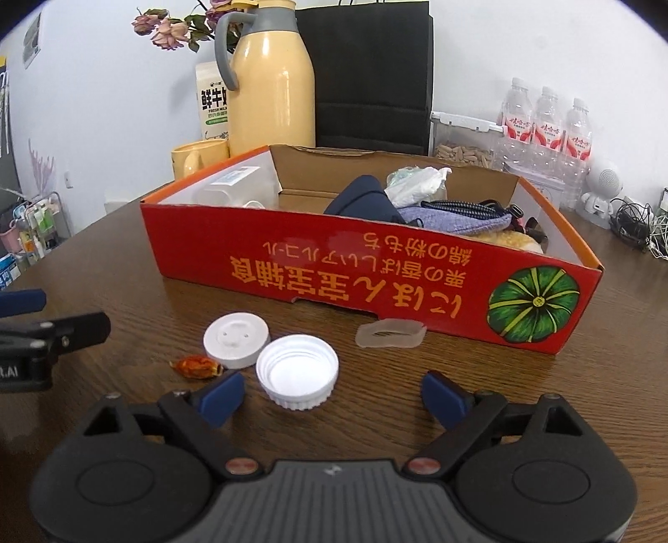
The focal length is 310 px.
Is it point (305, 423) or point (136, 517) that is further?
point (305, 423)

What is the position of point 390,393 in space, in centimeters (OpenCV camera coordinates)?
(3.0, 4.9, 15.9)

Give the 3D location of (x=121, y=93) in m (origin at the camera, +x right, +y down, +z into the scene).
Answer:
(-0.724, -0.706, 0.682)

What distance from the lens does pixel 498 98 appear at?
17.11 inches

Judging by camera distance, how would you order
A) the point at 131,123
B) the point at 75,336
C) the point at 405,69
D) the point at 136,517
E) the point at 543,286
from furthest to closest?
the point at 131,123 > the point at 405,69 > the point at 543,286 > the point at 75,336 > the point at 136,517

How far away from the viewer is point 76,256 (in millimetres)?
295

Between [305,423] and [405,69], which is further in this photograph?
[405,69]

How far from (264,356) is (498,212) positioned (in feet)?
0.606

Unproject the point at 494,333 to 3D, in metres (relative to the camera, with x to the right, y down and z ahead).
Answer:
(0.103, 0.021, 0.180)

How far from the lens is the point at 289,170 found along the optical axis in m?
0.389

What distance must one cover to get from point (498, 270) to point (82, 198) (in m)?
1.652

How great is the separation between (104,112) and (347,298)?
48.85 inches

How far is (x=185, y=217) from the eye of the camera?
195mm

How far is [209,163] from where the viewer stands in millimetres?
411

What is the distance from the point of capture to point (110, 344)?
0.592 ft

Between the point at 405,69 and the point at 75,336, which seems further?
the point at 405,69

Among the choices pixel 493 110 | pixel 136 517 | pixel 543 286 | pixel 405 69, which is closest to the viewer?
pixel 136 517

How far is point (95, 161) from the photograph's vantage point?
90.1cm

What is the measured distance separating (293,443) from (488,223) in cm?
16.4

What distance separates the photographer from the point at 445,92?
470 mm

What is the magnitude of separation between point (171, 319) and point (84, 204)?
4.833 feet

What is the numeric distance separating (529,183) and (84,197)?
1633 mm

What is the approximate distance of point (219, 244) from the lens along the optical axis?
0.201 m
